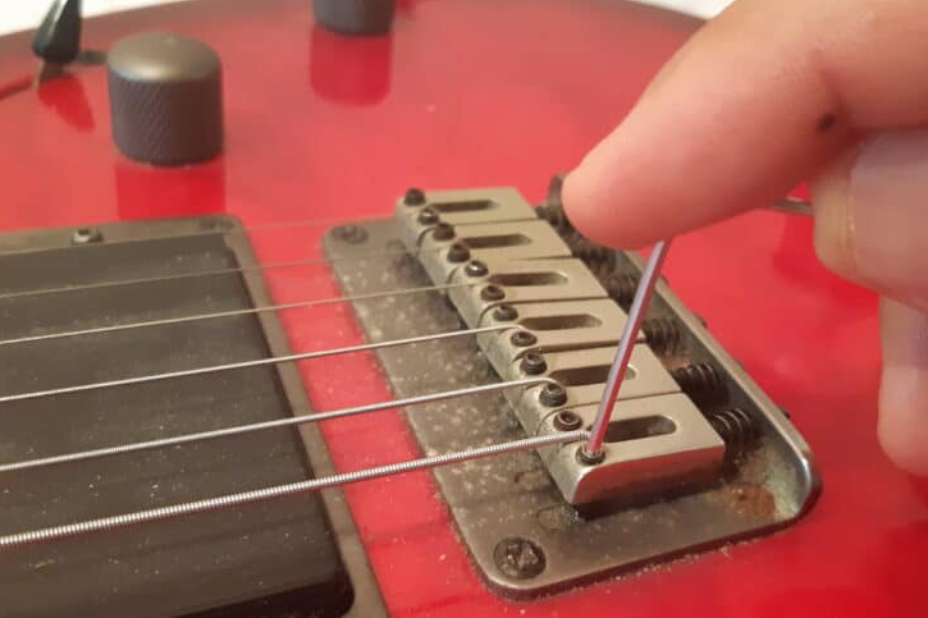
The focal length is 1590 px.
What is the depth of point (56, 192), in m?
0.244
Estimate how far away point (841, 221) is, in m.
0.157
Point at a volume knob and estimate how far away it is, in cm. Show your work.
Location: (165, 99)
Edges: (146, 33), (184, 163)
Span in the image = sqrt((184 - 146)^2 + (163 - 33)^2) = 135 px
Real span: about 2.1 cm
Depth = focal length * real span / span in the image = 1590 * 2.1 / 135 = 24.7 cm
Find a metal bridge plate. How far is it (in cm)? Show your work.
Location: (520, 483)
Edges: (324, 243), (776, 530)
Span in the image = sqrt((776 - 324)^2 + (530 - 243)^2) = 535 px
Real span: about 6.6 cm
Depth = focal length * real span / span in the image = 1590 * 6.6 / 535 = 19.6 cm
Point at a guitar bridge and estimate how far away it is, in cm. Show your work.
Location: (567, 342)
Edges: (355, 224), (741, 539)
Span in the image = sqrt((741 - 355)^2 + (539 - 224)^2) = 498 px
Real span: about 6.4 cm
Depth = focal length * real span / span in the image = 1590 * 6.4 / 498 = 20.4 cm
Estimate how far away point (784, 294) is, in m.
0.246
